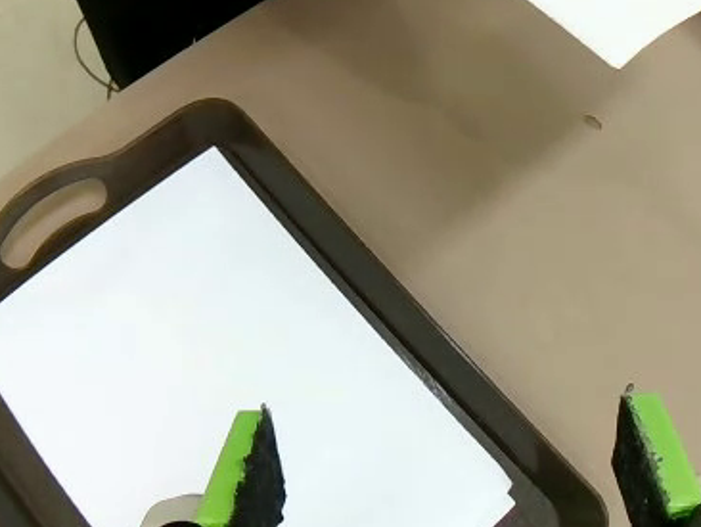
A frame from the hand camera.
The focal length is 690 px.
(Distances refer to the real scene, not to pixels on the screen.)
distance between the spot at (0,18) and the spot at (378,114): 1.388 metres
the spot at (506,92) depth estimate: 0.509 metres
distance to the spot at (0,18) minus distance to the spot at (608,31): 1.168 metres
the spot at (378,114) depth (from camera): 0.489 metres
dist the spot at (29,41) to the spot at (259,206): 1.305 metres
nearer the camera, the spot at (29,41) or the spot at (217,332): the spot at (217,332)
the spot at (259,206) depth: 0.454 metres
